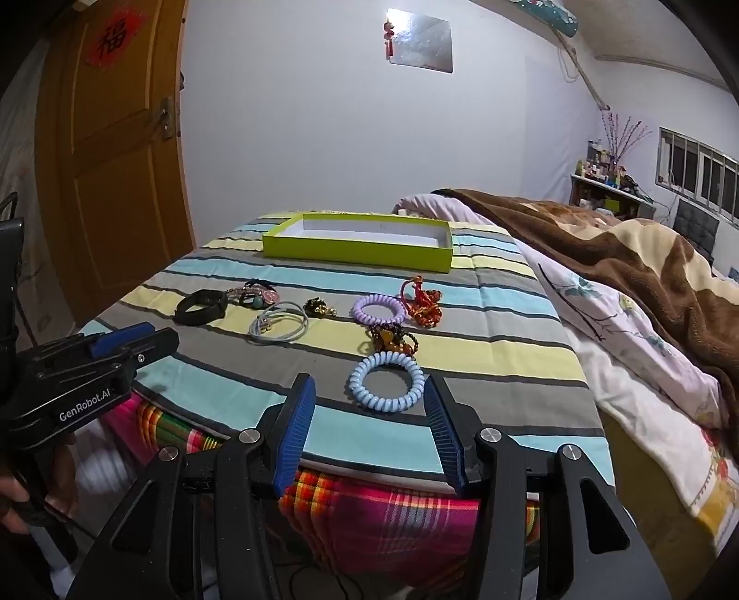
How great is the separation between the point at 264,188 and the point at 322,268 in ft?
3.90

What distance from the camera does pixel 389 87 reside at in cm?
116.7

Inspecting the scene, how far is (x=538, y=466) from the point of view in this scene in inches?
2.50

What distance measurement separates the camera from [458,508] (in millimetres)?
119

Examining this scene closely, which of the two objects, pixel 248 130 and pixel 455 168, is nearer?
pixel 248 130

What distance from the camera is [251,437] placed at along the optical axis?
7.4 cm

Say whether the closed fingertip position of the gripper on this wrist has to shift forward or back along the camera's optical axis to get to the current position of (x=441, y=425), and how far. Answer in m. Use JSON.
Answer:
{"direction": "back", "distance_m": 0.038}

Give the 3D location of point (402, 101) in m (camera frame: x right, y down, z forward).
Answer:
(0.189, -1.124, 1.225)

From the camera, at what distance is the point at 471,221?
678mm

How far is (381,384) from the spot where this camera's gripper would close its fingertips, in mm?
78

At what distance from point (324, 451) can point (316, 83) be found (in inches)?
60.98

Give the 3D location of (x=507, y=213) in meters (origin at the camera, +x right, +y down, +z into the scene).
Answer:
(0.401, -0.277, 0.709)

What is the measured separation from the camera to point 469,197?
785 millimetres

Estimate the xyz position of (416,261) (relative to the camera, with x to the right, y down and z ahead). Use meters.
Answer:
(0.065, -0.064, 0.366)

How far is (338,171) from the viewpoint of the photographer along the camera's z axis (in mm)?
1361

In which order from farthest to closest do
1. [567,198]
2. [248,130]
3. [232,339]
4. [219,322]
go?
[567,198] > [248,130] > [219,322] > [232,339]

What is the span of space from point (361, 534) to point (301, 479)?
0.05 meters

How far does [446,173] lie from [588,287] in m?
1.34

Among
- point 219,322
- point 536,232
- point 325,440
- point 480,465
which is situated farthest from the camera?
point 536,232

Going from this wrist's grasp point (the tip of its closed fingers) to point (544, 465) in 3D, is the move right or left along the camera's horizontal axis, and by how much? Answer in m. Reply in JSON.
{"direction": "right", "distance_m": 0.052}

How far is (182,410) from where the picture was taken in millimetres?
167

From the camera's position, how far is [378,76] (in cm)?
111.9

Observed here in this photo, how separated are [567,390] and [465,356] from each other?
0.10m

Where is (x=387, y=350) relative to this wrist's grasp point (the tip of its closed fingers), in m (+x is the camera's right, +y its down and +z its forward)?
(0.015, -0.004, 0.098)

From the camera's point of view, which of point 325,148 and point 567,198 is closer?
point 325,148

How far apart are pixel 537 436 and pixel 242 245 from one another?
506 millimetres

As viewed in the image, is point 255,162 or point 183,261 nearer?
point 183,261
